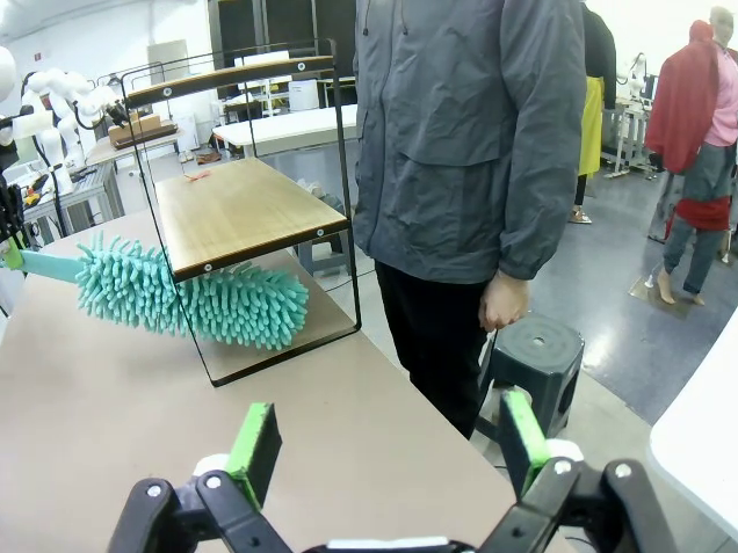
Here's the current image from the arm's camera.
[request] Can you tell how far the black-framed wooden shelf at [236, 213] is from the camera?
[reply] 0.513m
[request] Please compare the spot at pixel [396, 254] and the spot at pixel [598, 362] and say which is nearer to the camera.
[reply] The spot at pixel [396, 254]
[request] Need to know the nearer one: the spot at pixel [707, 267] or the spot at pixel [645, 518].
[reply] The spot at pixel [645, 518]
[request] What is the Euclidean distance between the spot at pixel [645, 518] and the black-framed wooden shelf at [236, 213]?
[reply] 0.520m
